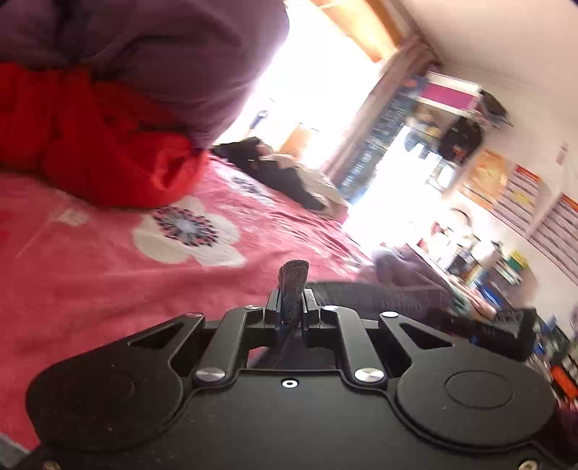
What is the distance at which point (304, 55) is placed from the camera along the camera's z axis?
2.815 meters

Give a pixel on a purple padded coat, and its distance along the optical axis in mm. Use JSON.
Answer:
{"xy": [145, 54], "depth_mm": 266}

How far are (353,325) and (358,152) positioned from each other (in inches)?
95.17

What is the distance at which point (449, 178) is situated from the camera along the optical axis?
184.9 centimetres

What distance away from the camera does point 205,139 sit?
440mm

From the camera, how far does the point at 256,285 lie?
0.370 meters

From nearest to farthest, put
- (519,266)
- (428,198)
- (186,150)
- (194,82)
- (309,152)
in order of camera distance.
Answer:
(194,82), (186,150), (519,266), (428,198), (309,152)

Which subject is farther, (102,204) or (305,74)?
(305,74)

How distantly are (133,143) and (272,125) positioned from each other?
10.505 ft

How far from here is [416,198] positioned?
182.8cm

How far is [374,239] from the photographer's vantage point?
6.487 ft

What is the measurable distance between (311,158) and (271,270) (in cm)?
214.7

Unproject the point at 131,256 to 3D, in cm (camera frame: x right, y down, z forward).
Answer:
(-17.3, 2.6, 25.6)

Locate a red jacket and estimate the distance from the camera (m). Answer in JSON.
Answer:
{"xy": [101, 152], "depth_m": 0.260}

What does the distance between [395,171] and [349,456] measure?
7.308 ft

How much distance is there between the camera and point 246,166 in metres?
1.020

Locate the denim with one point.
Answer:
(293,286)

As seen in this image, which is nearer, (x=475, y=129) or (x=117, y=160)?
(x=117, y=160)

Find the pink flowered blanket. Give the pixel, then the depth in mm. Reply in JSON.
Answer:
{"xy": [90, 275], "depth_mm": 193}

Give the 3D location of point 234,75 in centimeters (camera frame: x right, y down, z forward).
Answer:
(-8.3, -23.4, 34.5)

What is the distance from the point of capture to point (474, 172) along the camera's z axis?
5.743 feet
